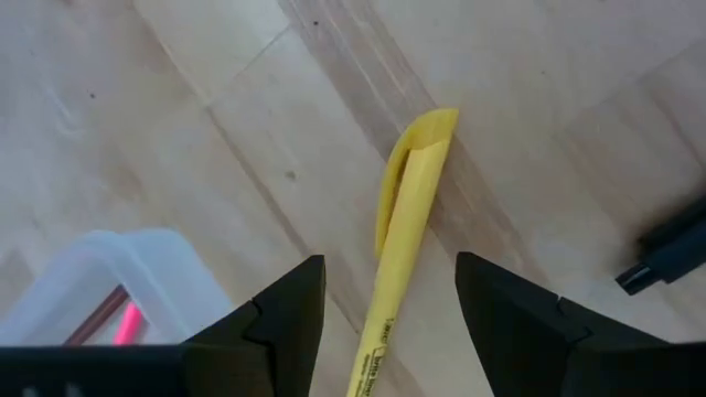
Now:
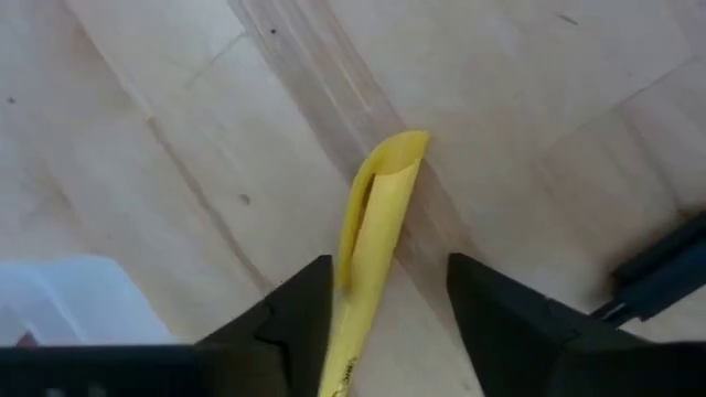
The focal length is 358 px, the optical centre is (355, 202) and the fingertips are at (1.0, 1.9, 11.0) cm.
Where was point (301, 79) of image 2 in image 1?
[339, 66]
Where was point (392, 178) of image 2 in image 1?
[422, 152]
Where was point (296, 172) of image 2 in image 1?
[336, 150]
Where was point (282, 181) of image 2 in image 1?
[324, 159]
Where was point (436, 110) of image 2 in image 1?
[463, 88]
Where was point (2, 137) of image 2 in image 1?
[86, 129]
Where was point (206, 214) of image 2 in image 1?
[258, 191]
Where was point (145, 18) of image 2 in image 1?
[203, 18]
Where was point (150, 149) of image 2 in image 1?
[208, 134]
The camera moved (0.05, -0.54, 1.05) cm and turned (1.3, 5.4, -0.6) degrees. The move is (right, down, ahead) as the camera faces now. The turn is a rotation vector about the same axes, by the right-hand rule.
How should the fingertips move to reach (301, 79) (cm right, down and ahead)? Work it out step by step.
Same point in image 1: (339, 66)
Lens distortion: small
With the camera's turn undone = (339, 66) rotated by (-1.3, -5.4, 0.6) degrees = (307, 74)
Shift in x = 307 - 301 = 6 px, too small to triangulate
Depth by eye ~ 9.8 cm
Right of the camera = (x - centre x) * depth / focal length = (301 - 355) * 9.8 / 358 = -1.5 cm
Down from the camera = (y - centre y) * depth / focal length = (79 - 202) * 9.8 / 358 = -3.4 cm
Offset = (right, down, depth) - fingertips = (-1.5, -3.4, 9.8) - (1.0, 1.9, 11.0) = (-2.5, -5.3, -1.2) cm
Between the fingers? no
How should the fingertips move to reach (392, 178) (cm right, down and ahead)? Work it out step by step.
Same point in image 1: (422, 152)
Lens distortion: small
With the camera's turn undone = (422, 152) rotated by (-1.3, -5.4, 0.6) degrees = (388, 161)
Shift in y = 161 - 178 = -17 px
Pixels from centre = 161 - 202 = -41 px
Depth = (focal length * move down - pixels from centre * move ahead) / shift = (358 * (-0.54) - (-41) * 1.05) / (-17) = (-193.32 - (-43.05)) / (-17) = -150.27 / (-17) = 8.8 cm
Right of the camera = (x - centre x) * depth / focal length = (392 - 355) * 8.8 / 358 = 0.9 cm
Down from the camera = (y - centre y) * depth / focal length = (178 - 202) * 8.8 / 358 = -0.6 cm
Offset = (right, down, depth) - fingertips = (0.9, -0.6, 8.8) - (1.0, 1.9, 11.0) = (-0.1, -2.5, -2.2) cm
Between the fingers? no
